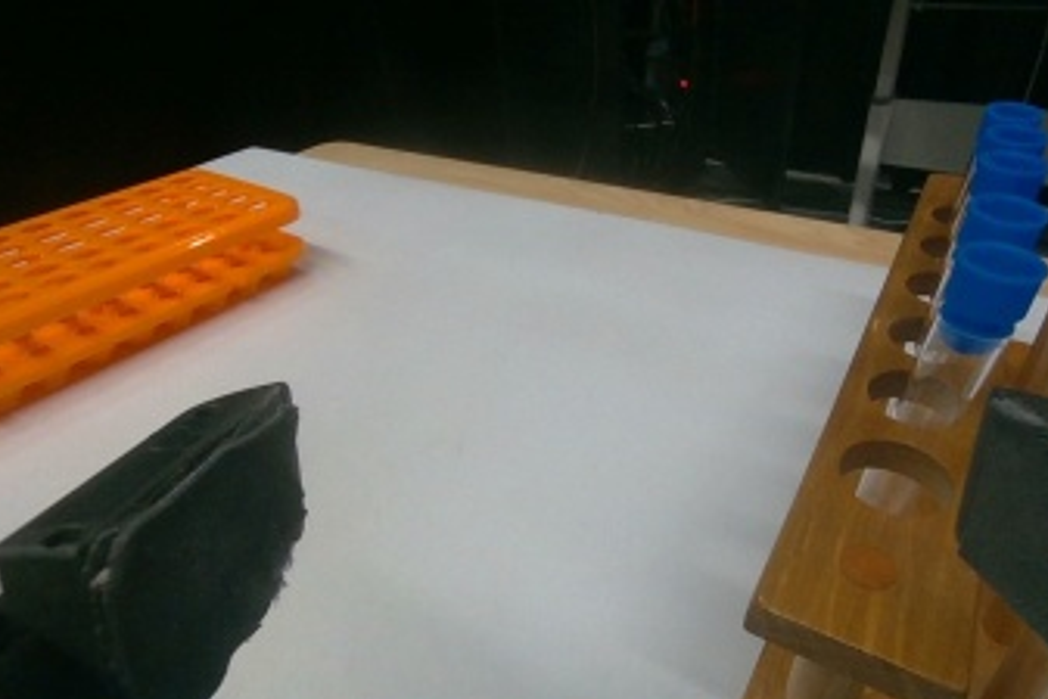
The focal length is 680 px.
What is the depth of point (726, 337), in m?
0.342
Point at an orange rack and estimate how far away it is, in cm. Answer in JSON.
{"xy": [54, 293], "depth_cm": 32.3}
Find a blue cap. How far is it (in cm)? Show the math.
Pixel: (996, 274)
Opposite edges: (953, 346), (1010, 246)
Apparent size = √((1010 − 953)² + (346 − 246)²) = 115 px
Actual size ≈ 2.2 cm
Distance from the camera = focal length × actual size / apparent size = 680 × 2.2 / 115 = 13.0 cm
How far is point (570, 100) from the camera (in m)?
1.554
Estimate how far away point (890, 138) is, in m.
1.551
